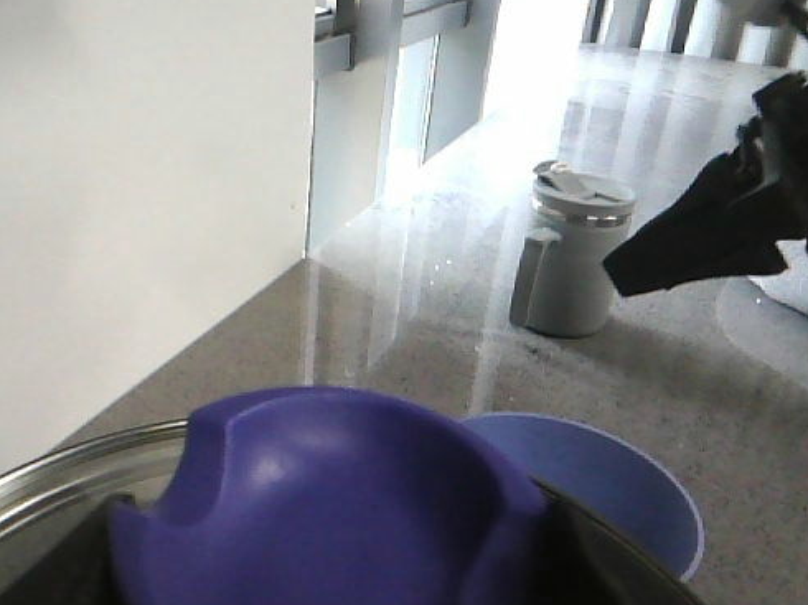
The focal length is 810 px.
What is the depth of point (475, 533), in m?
0.11
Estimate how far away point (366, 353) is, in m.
0.66
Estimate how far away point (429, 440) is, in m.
0.12
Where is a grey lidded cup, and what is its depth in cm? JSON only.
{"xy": [569, 251], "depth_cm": 66.7}
